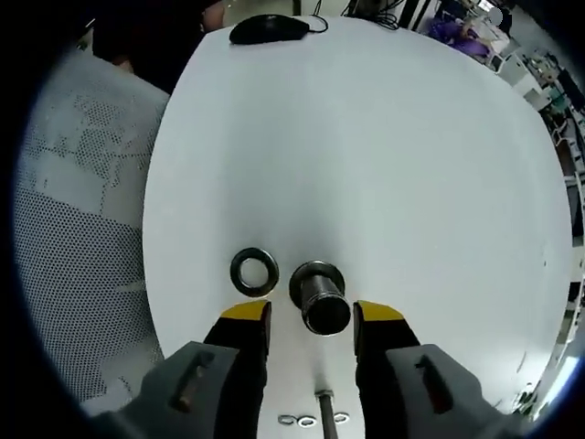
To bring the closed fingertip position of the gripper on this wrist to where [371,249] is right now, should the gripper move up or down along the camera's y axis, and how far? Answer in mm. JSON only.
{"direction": "up", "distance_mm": 33}

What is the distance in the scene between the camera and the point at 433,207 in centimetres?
14.2

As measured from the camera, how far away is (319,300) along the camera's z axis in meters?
0.067

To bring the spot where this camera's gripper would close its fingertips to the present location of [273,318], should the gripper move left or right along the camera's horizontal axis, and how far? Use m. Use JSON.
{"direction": "left", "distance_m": 0.035}

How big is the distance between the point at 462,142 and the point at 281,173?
207 mm

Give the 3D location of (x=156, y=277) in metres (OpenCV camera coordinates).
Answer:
(-0.136, 0.054, 0.132)

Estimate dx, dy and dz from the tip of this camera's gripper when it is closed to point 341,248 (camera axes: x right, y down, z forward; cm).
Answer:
(1.5, -3.4, 1.0)

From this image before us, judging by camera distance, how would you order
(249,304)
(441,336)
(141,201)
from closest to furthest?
1. (249,304)
2. (441,336)
3. (141,201)

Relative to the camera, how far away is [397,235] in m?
0.139

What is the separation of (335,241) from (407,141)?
0.380 feet

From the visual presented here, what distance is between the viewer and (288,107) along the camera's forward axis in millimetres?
156

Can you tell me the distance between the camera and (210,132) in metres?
0.153

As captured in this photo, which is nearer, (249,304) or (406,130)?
(249,304)

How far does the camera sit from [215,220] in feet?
0.460

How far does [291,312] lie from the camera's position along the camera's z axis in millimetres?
130

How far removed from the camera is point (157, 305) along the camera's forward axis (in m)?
0.128

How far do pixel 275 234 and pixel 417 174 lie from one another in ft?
0.430

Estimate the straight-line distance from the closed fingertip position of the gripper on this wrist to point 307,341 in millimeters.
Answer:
40

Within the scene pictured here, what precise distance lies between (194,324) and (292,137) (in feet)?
0.592

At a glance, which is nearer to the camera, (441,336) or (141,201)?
(441,336)

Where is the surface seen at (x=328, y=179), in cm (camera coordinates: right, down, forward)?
(1.8, -3.0, 14.5)

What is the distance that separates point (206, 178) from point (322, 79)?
15.2cm

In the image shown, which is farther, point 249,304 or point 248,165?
point 248,165

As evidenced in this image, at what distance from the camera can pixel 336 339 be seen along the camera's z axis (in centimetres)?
12.7

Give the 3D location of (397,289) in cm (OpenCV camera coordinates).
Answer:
(7.3, 5.6, 13.3)

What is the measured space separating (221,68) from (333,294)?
267mm

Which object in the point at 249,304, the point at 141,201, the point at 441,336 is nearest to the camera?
the point at 249,304
